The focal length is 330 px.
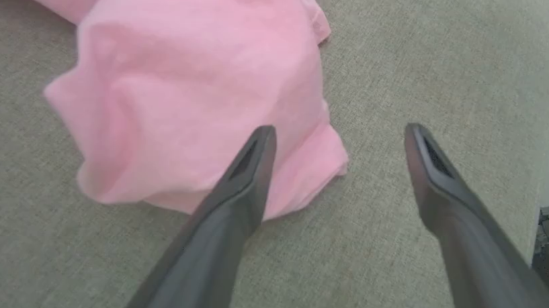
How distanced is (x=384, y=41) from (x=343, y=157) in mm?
100

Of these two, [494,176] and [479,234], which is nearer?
[479,234]

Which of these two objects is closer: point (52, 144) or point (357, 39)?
point (52, 144)

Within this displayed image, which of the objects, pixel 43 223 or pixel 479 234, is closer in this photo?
pixel 479 234

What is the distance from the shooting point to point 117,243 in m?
0.157

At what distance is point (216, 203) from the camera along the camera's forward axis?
8.3 cm

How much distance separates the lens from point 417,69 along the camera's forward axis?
209 mm

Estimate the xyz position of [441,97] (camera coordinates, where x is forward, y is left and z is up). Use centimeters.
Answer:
(20.3, -11.1, 3.7)

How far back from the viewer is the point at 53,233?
0.157 metres

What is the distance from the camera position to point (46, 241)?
0.156 m

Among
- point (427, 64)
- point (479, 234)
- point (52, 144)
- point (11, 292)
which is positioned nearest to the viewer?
point (479, 234)

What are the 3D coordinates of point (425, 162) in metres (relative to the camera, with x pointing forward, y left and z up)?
(0.083, -0.040, -0.002)

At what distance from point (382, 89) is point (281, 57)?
8.1cm

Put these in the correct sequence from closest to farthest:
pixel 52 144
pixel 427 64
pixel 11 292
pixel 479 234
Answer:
pixel 479 234 → pixel 11 292 → pixel 52 144 → pixel 427 64

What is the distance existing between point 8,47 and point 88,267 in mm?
130

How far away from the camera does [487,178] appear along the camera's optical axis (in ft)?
0.614

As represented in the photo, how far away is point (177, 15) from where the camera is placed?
0.150 metres

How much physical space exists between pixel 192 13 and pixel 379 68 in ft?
0.393

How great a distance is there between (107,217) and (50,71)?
0.088 metres

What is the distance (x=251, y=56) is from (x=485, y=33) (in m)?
0.202

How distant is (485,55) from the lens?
22.1 cm

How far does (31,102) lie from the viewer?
0.586 feet

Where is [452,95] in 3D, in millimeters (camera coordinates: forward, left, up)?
(205, -120, 39)
